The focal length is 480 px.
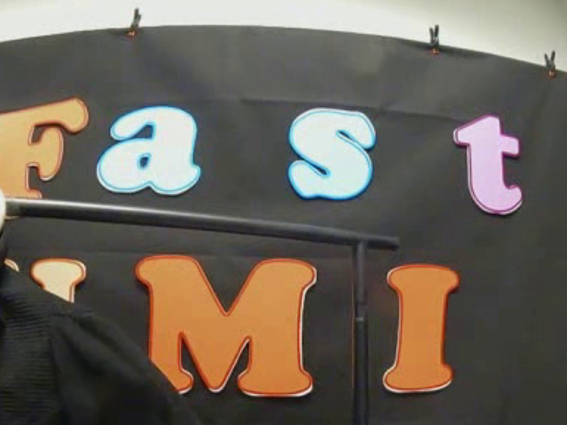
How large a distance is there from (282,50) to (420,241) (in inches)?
25.78

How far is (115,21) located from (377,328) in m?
1.183

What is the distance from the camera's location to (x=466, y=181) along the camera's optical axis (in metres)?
1.080

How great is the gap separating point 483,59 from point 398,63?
0.274m

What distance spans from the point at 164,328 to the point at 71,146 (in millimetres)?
552

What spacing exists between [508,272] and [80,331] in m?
0.995

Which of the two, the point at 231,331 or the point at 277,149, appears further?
the point at 277,149

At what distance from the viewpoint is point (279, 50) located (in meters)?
1.175

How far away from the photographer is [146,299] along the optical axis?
0.933 metres

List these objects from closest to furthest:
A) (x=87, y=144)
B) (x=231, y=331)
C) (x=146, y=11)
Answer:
(x=231, y=331), (x=87, y=144), (x=146, y=11)

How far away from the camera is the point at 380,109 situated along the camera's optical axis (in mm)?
1128

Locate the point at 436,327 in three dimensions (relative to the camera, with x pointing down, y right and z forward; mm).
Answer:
(282, 340, 975)

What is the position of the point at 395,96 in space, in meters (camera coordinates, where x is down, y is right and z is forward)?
(-0.342, 0.275, 1.145)

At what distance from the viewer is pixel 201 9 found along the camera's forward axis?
1272 millimetres

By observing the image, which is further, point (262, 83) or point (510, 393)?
point (262, 83)

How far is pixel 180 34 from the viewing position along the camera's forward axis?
1.186 metres

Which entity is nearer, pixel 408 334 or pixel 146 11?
pixel 408 334

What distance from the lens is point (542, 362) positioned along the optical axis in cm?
96.8

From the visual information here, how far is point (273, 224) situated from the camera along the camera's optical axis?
0.501m

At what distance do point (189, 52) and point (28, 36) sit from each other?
53.5cm

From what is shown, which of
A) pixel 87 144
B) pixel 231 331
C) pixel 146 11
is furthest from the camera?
pixel 146 11

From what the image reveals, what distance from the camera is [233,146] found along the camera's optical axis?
107.0cm

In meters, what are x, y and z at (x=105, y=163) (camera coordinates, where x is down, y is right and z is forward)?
(-0.140, -0.412, 1.047)
